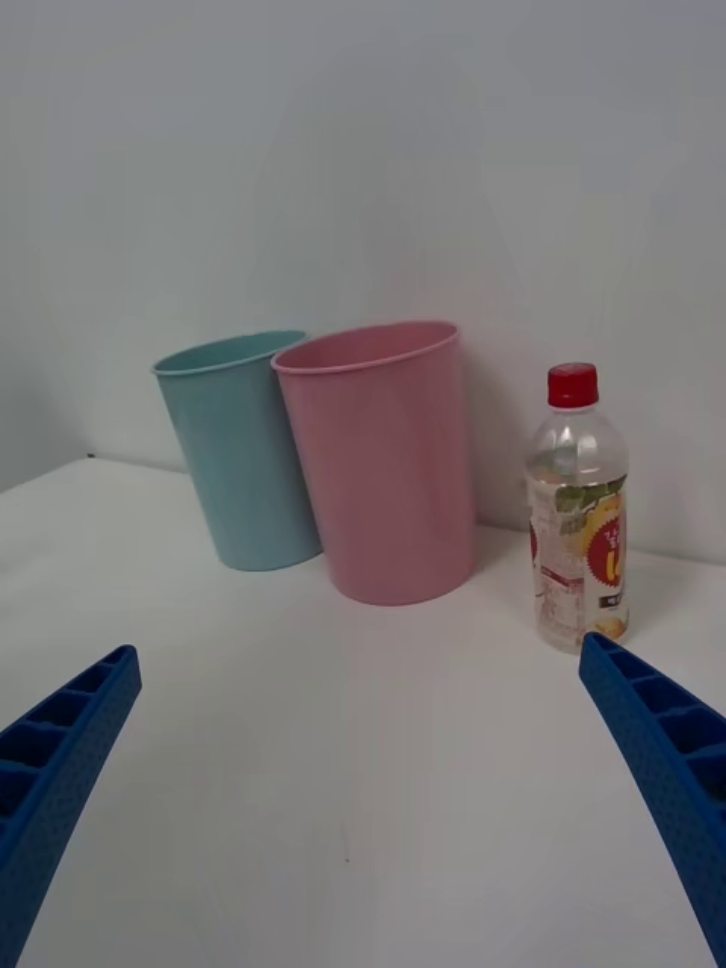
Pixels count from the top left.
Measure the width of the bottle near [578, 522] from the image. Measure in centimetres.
Around 6.2 cm, I'd say.
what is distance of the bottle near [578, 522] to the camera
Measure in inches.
Its depth is about 15.5 in.
